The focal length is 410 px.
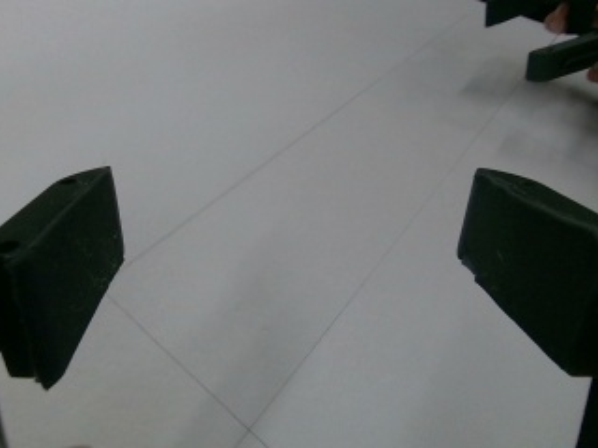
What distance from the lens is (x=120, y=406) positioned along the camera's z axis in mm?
150

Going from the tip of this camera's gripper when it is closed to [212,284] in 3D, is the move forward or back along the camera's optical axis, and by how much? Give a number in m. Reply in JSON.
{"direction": "forward", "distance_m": 0.085}

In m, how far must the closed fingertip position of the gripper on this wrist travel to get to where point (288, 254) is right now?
0.11

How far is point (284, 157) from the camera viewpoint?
0.26m

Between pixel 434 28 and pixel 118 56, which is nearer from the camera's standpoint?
pixel 118 56

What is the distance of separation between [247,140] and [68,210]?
20.0 cm

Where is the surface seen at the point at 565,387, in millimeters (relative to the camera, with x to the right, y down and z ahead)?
(124, 76, 199)

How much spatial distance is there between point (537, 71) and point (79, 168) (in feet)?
1.02

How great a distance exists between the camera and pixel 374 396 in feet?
0.58

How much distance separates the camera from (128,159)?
0.23 meters

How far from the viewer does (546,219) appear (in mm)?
78

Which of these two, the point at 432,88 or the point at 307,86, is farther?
the point at 432,88

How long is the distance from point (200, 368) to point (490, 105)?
0.32 meters

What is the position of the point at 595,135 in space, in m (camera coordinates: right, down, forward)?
(0.246, -0.074, 0.358)

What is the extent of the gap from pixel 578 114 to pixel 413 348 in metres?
0.30

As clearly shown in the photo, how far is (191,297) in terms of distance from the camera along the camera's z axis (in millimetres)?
186

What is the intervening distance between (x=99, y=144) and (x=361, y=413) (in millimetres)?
205

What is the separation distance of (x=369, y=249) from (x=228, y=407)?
11.2cm

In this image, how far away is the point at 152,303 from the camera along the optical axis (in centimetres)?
18.0

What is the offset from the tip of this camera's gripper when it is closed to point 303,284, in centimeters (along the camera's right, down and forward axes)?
(0.6, 3.5, 9.6)

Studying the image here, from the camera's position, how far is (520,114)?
35.7 cm

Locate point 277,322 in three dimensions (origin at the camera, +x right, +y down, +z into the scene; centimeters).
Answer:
(-1.0, 4.5, 18.8)

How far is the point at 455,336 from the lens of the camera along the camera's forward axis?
0.20 metres

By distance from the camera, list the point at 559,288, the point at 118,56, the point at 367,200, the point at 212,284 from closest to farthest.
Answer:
the point at 559,288 → the point at 212,284 → the point at 367,200 → the point at 118,56

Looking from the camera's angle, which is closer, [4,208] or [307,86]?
[4,208]

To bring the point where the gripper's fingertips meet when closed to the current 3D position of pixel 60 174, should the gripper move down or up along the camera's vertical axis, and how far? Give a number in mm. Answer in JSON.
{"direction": "up", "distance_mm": 23}

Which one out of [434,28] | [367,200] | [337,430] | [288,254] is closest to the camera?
[337,430]
